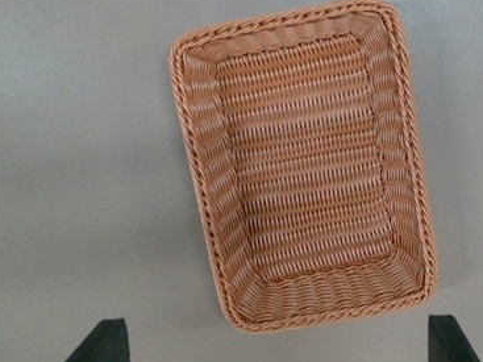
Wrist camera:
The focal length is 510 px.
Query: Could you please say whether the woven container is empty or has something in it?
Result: The woven container is empty.
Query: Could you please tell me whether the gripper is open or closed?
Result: It is open
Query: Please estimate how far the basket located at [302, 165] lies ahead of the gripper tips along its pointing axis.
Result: 0.437 m ahead.
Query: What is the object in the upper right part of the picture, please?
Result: A brown woven basket
